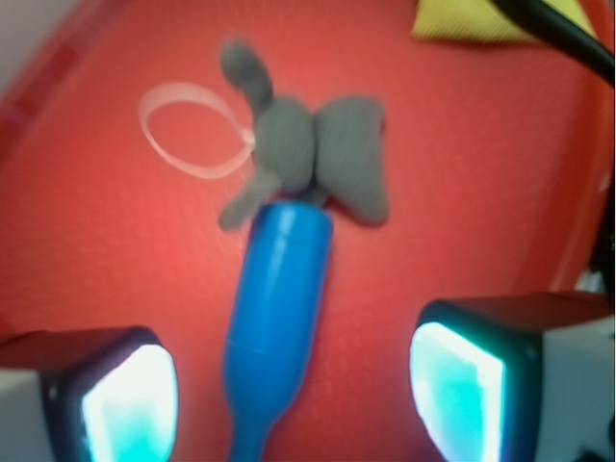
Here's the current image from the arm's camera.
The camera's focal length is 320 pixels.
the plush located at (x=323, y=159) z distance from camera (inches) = 4.7
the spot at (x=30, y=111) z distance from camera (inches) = 6.7
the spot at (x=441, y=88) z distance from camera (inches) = 6.1
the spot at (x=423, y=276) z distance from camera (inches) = 5.5
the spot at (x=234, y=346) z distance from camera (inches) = 4.3
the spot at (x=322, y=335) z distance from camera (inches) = 5.4
